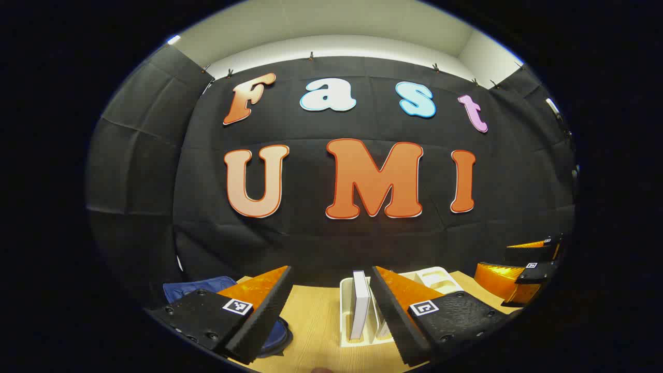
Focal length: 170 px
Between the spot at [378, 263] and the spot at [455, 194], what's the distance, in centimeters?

Roughly 45.1 centimeters.

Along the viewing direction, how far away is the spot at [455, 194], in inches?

Roughly 21.2 inches.

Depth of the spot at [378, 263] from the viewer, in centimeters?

Roughly 59.8 centimeters.

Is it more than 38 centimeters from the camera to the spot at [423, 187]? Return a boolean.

True

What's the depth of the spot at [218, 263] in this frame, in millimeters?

Roughly 637 millimeters.

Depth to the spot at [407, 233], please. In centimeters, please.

Roughly 57.8 centimeters.

